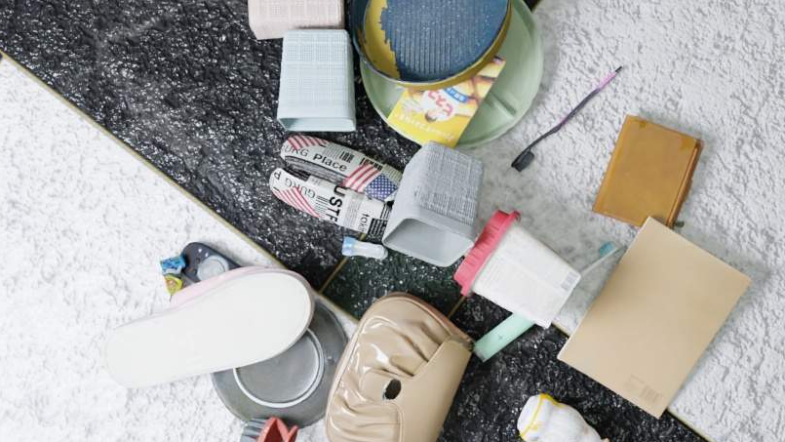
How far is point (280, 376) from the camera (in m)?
1.105
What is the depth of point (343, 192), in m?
1.079
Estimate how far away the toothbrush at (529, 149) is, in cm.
113.1
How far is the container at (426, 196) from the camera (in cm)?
105.6
